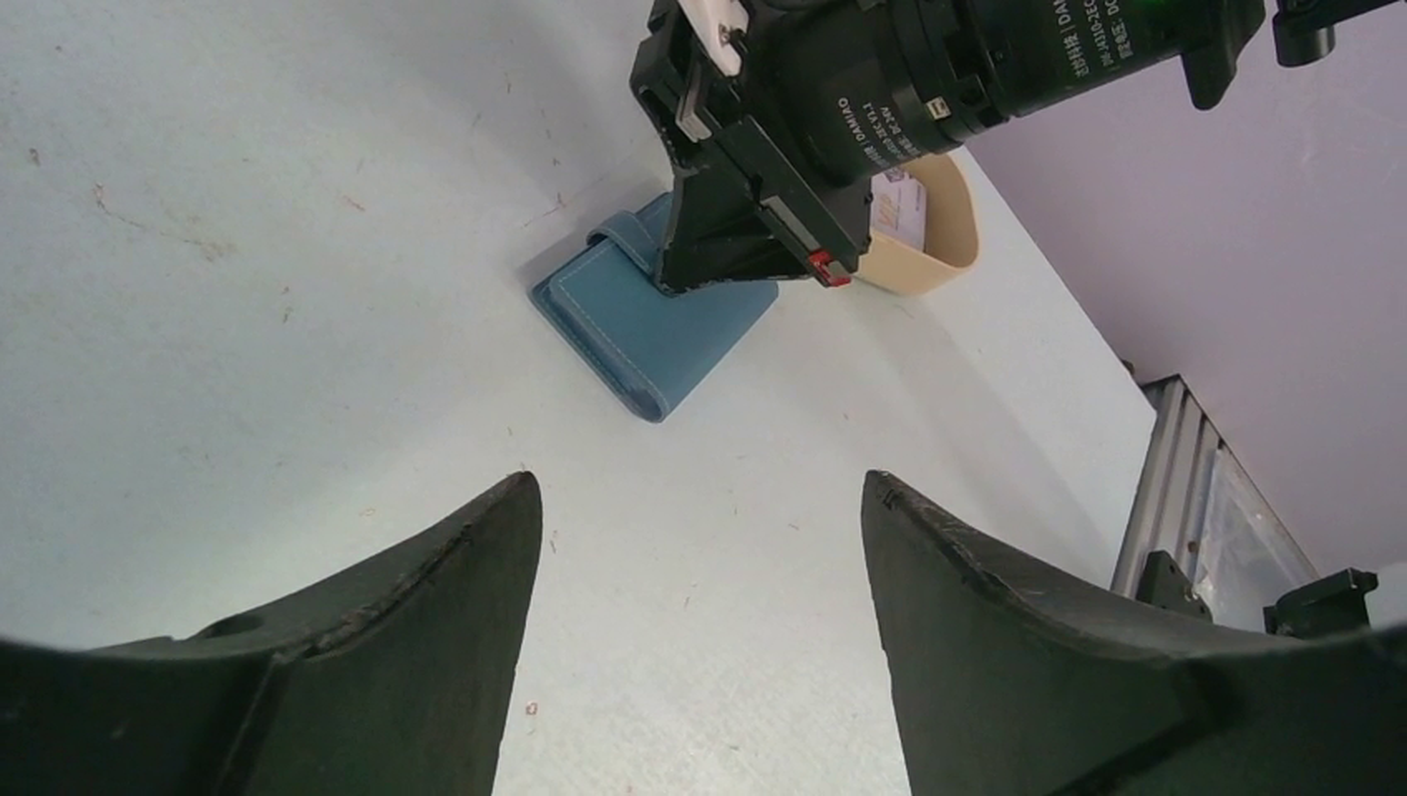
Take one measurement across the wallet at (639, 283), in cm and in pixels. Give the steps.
Real span ~ 7.9 cm
Edges: (590, 234), (717, 361)
Span in pixels = sqrt((717 - 590)**2 + (361 - 234)**2) = 180 px
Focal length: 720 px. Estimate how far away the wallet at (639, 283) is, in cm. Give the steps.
Distance from the camera = focal length * real span / span in pixels = 720 * 7.9 / 180 = 31.6 cm
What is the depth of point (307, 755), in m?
0.063
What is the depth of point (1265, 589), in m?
0.594
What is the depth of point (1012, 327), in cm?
51.1
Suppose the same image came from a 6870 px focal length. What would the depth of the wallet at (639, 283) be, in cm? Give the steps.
Distance from the camera = focal length * real span / span in pixels = 6870 * 7.9 / 180 = 301.5 cm
